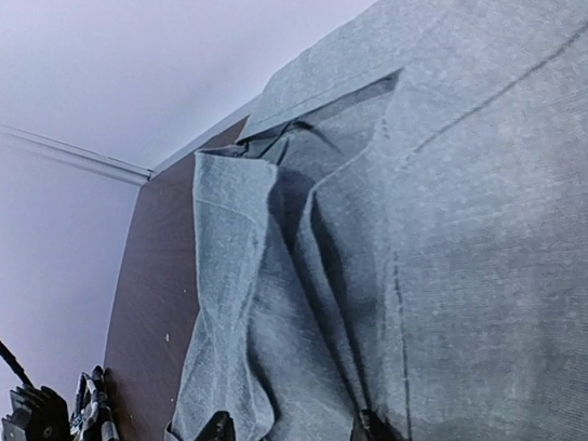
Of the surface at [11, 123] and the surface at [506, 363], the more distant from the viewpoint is the surface at [11, 123].
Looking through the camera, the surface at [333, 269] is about 13 cm away.
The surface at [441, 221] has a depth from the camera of 10 cm.
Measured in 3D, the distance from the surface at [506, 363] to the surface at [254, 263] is 11 cm.
